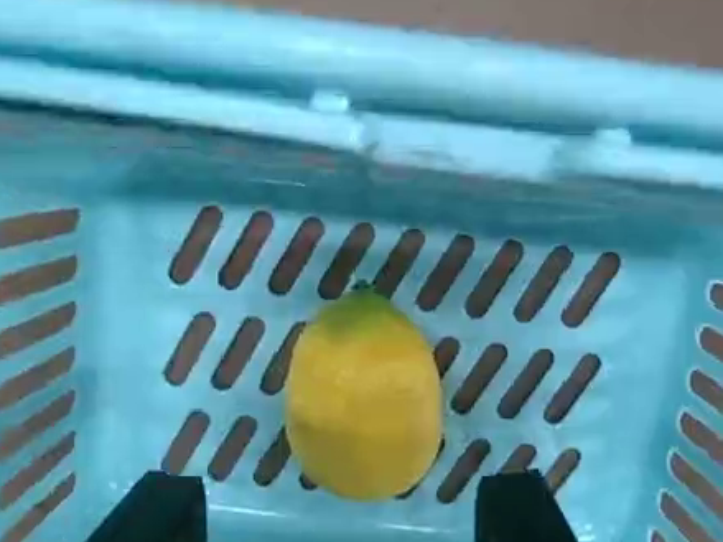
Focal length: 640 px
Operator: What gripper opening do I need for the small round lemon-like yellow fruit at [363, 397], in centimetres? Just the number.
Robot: 6.1
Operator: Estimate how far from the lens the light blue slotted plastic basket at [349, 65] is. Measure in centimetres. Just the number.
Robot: 9.4
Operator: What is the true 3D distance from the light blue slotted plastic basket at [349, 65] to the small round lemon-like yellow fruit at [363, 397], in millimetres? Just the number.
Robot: 159
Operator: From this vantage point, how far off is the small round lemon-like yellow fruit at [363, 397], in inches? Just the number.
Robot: 9.3
